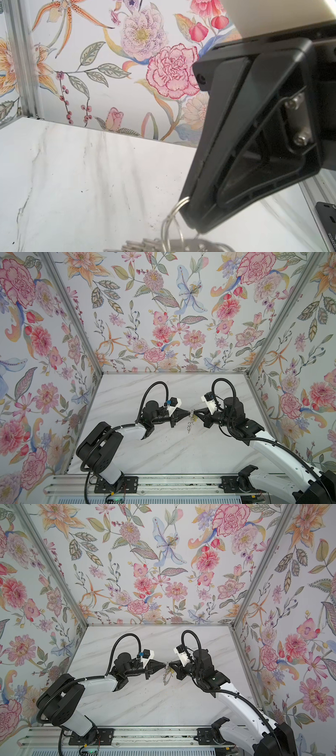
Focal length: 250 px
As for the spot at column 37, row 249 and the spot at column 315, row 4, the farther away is the spot at column 37, row 249.
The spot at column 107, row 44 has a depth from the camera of 65cm.
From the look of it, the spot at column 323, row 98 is 12cm from the camera.
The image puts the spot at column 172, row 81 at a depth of 65cm.
